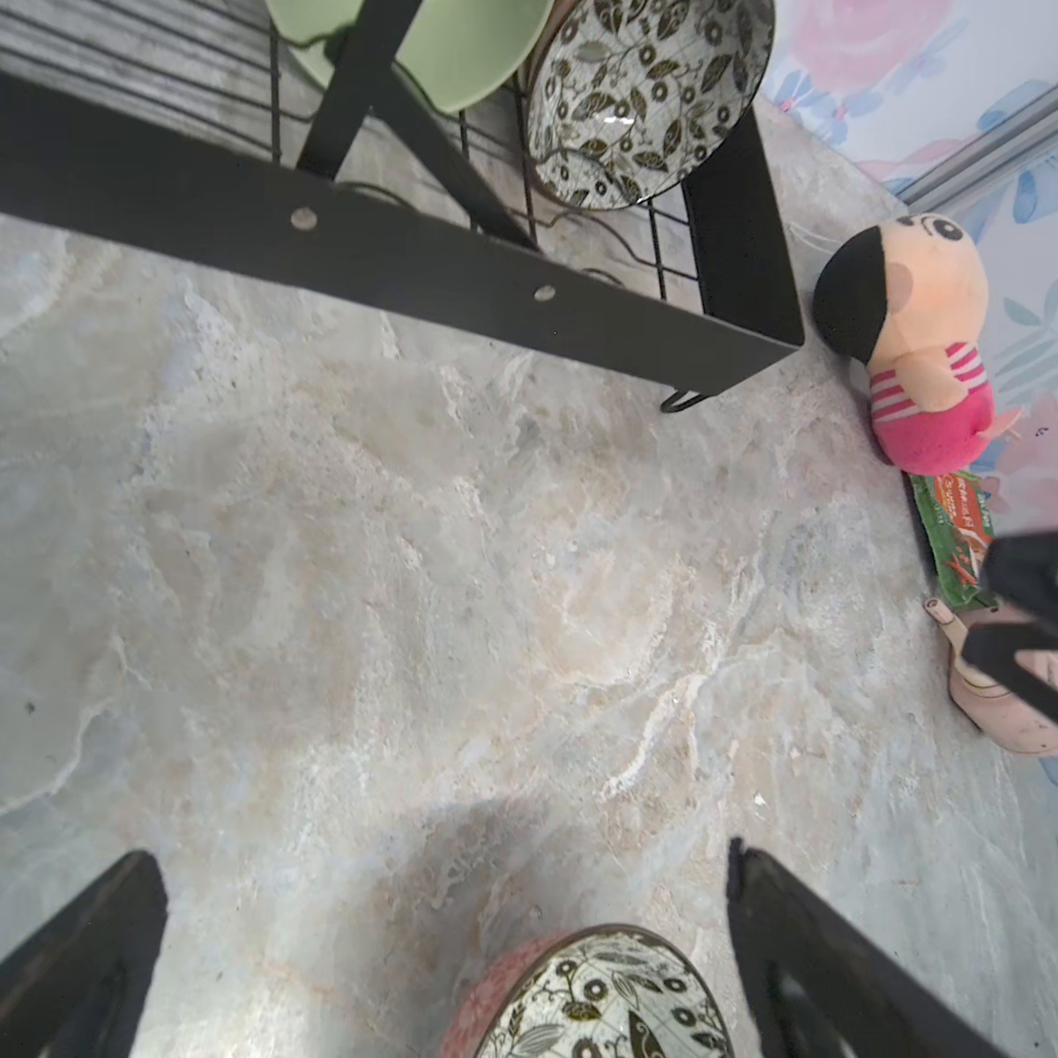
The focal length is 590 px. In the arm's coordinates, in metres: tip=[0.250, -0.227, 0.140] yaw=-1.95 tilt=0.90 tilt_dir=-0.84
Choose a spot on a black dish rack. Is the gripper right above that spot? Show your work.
Black dish rack: pixel (136, 122)
Going straight down, the gripper lands at: (268, 806)
Error right in the image ≈ -0.066 m
Error up in the image ≈ 0.162 m
Image right, in the arm's axes = (cos(yaw), sin(yaw)) = (cos(-1.95), sin(-1.95)) = (-0.370, -0.929)
Image up, in the arm's axes = (-sin(yaw), cos(yaw)) = (0.929, -0.370)
Move = error right · image right + error up · image up = -0.066 · (-0.370, -0.929) + 0.162 · (0.929, -0.370) = (0.175, 0.001) m
Goal = tip + move = (0.250, -0.227) + (0.175, 0.001) = (0.425, -0.226) m
Distance to move = √(0.175² + 0.001²) = 0.175 m
Lined up (within 0.02 m)? 0.175 ≥ 0.02, so no
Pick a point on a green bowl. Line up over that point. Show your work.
Green bowl: pixel (471, 41)
Going straight down, the gripper lands at: (268, 806)
Error right in the image ≈ 0.046 m
Error up in the image ≈ 0.292 m
Image right, in the arm's axes = (cos(yaw), sin(yaw)) = (cos(-1.95), sin(-1.95)) = (-0.370, -0.929)
Image up, in the arm's axes = (-sin(yaw), cos(yaw)) = (0.929, -0.370)
Move = error right · image right + error up · image up = 0.046 · (-0.370, -0.929) + 0.292 · (0.929, -0.370) = (0.254, -0.151) m
Goal = tip + move = (0.250, -0.227) + (0.254, -0.151) = (0.504, -0.378) m
Distance to move = √(0.254² + (-0.151)²) = 0.295 m
Lined up to begin with (within 0.02 m)? 0.295 ≥ 0.02, so no
